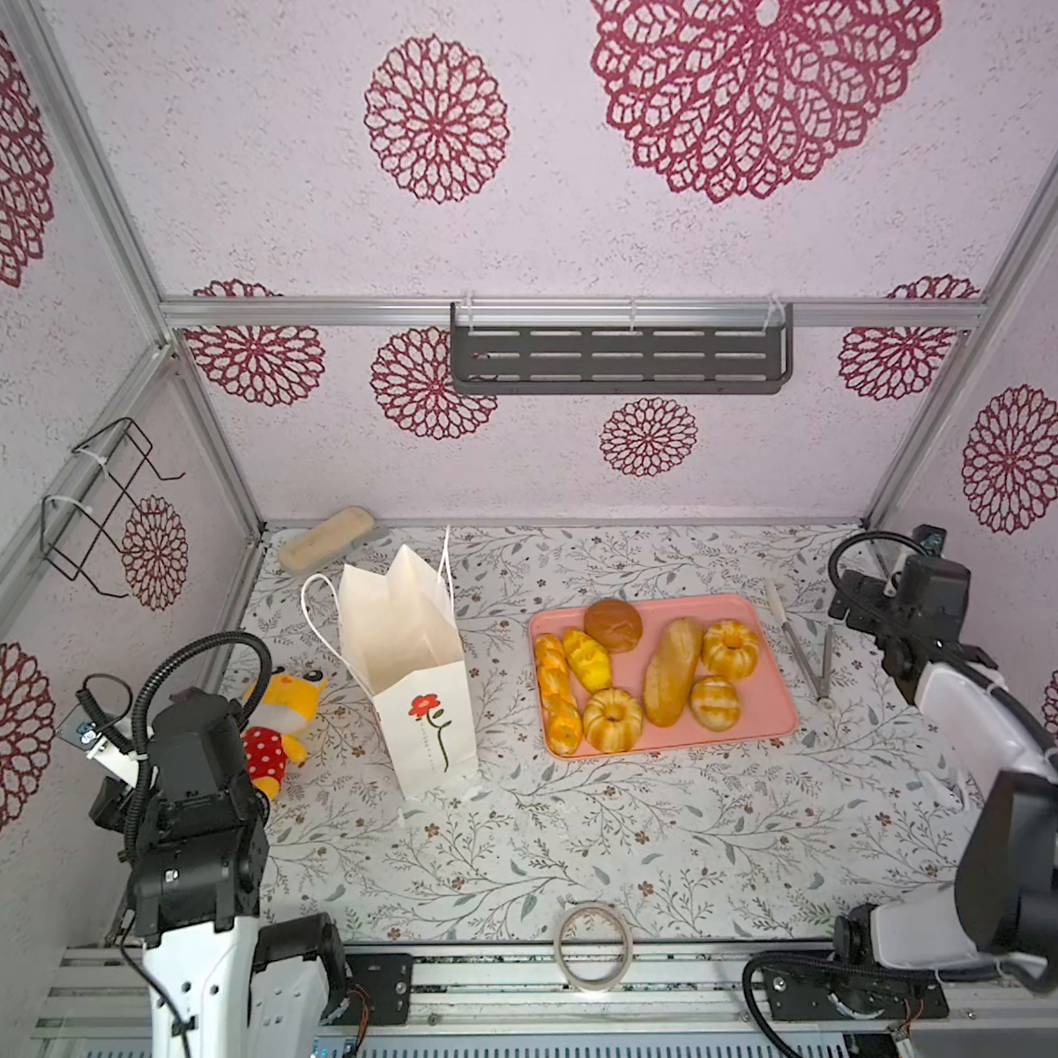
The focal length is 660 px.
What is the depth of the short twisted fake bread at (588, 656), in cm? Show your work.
Endpoints: (570, 628), (606, 683)
Actual span ≈ 10.3 cm
Apparent span = √((606 - 570)² + (683 - 628)²) = 66 px
Distance = focal length · actual span / apparent span = 660 · 10.3 / 66 = 103.0 cm
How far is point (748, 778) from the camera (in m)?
0.93
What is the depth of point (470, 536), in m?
1.22
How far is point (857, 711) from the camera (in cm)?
99.0
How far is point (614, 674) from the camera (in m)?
1.02
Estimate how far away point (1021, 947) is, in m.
0.45
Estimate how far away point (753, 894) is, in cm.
82.7
